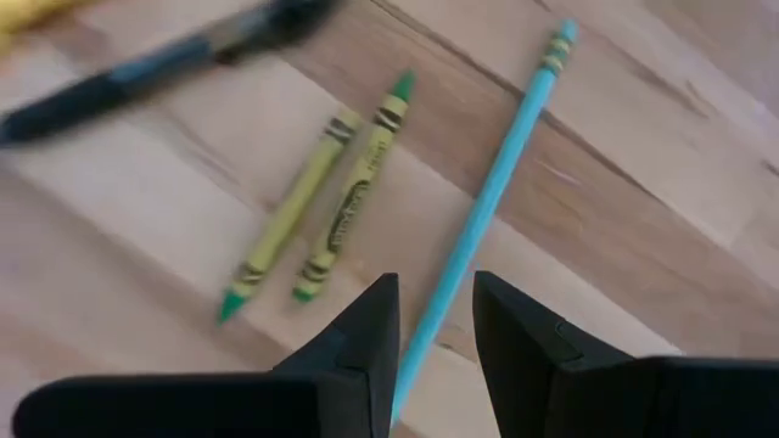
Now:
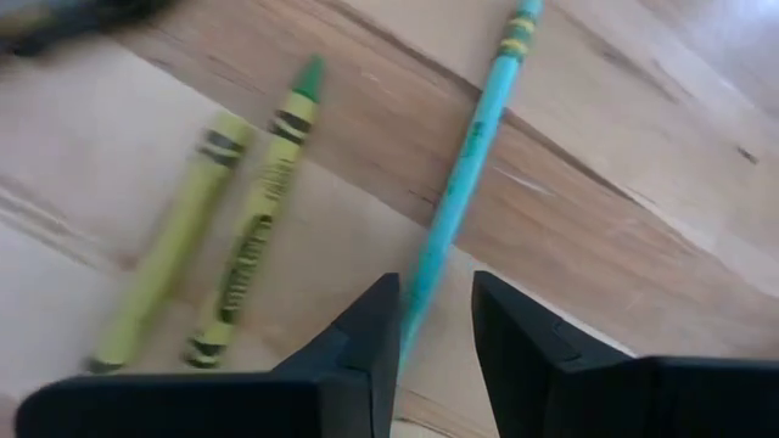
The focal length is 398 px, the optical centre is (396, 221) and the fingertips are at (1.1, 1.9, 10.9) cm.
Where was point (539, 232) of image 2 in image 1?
[572, 218]
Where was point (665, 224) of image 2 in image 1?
[685, 222]
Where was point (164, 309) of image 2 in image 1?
[291, 239]
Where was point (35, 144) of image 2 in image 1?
[223, 122]
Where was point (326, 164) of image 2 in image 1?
[409, 147]
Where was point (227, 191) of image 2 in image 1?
[340, 161]
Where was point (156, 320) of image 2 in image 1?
[285, 246]
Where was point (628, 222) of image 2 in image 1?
[651, 215]
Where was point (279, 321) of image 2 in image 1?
[365, 259]
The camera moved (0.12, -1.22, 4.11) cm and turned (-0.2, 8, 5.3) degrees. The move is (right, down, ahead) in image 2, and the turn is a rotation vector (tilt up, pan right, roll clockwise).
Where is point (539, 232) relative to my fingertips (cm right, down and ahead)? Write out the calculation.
Match in image 1: (572, 218)
Lens distortion: small
Without the rotation = (572, 218) rotated by (0.2, -8, -5.3) degrees = (508, 204)
Disparity in x = 508 − 539 = -31 px
Pixels from centre = 508 − 396 = 112 px
Depth = (focal length × move right − pixels from centre × move ahead) ÷ disparity = (398 × 0.12 − 112 × 4.11) ÷ (-31) = (47.76 − 460.32) ÷ (-31) = -412.56 ÷ (-31) = 13.3 cm
Right of the camera = (x − centre x) × depth ÷ focal length = (539 − 396) × 13.3 ÷ 398 = 4.8 cm
Down from the camera = (y − centre y) × depth ÷ focal length = (232 − 221) × 13.3 ÷ 398 = 0.4 cm
Offset = (right, down, depth) − fingertips = (4.8, 0.4, 13.3) − (1.1, 1.9, 10.9) = (3.7, -1.5, 2.4) cm
Between the fingers? no
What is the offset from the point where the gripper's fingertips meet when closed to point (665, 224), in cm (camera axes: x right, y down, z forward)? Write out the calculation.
Match in image 1: (685, 222)
Lens distortion: small
Without the rotation = (685, 222) rotated by (0.2, -8, -5.3) degrees = (606, 199)
Disparity in x = 606 − 665 = -59 px
Pixels from centre = 606 − 396 = 210 px
Depth = (focal length × move right − pixels from centre × move ahead) ÷ disparity = (398 × 0.12 − 210 × 4.11) ÷ (-59) = (47.76 − 863.1) ÷ (-59) = -815.34 ÷ (-59) = 13.8 cm
Right of the camera ≈ 9.5 cm
Down from the camera ≈ 0.1 cm
Offset = (right, down, depth) − fingertips = (9.5, 0.1, 13.8) − (1.1, 1.9, 10.9) = (8.4, -1.8, 2.9) cm
Between the fingers? no
